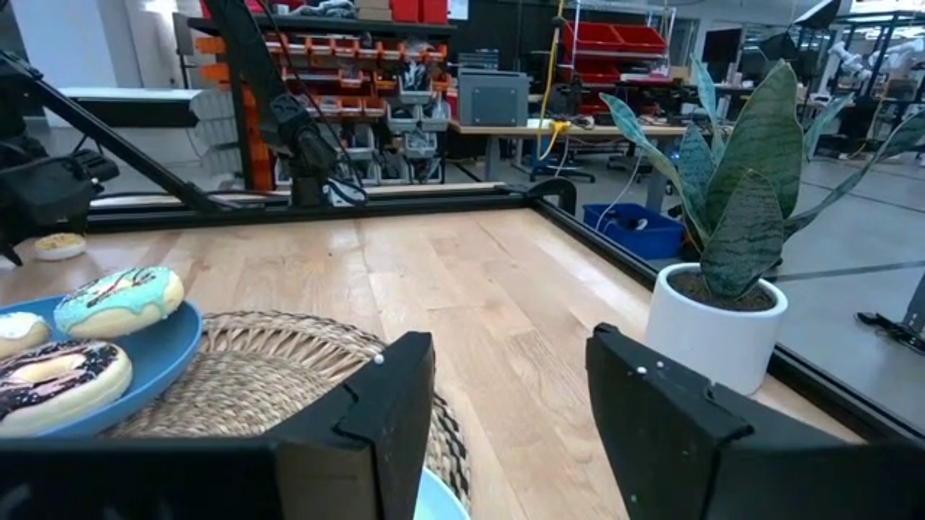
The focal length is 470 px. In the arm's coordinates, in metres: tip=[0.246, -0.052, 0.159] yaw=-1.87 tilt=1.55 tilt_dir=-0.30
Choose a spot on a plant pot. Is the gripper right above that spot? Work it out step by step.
Plant pot: at (717, 340)
Spot straight below the gripper: below the image
Gap right in the image ~ 0.177 m
Gap up in the image ~ 0.206 m
Image right, in the arm's axes = (cos(yaw), sin(yaw)) = (cos(-1.87), sin(-1.87)) = (-0.295, -0.956)
Image up, in the arm's axes = (-sin(yaw), cos(yaw)) = (0.956, -0.295)
Move = gap right * image right + gap up * image up = 0.177 * (-0.295, -0.956) + 0.206 * (0.956, -0.295) = (0.145, -0.230) m
Goal = tip + move = (0.246, -0.052) + (0.145, -0.230) = (0.391, -0.282) m
Distance to move = sqrt(0.145**2 + (-0.230)**2) = 0.272 m
Lined up (within 0.02 m)? 0.272 >= 0.02, so no
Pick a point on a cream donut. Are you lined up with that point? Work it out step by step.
Cream donut: at (23, 327)
Spot straight below the gripper: below the image
Gap right in the image ~ -0.315 m
Gap up in the image ~ 0.187 m
Image right, in the arm's axes = (cos(yaw), sin(yaw)) = (cos(-1.87), sin(-1.87)) = (-0.295, -0.956)
Image up, in the arm's axes = (-sin(yaw), cos(yaw)) = (0.956, -0.295)
Move = gap right * image right + gap up * image up = -0.315 * (-0.295, -0.956) + 0.187 * (0.956, -0.295) = (0.272, 0.246) m
Goal = tip + move = (0.246, -0.052) + (0.272, 0.246) = (0.518, 0.194) m
Distance to move = sqrt(0.272**2 + 0.246**2) = 0.367 m
Lined up (within 0.02 m)? 0.367 >= 0.02, so no
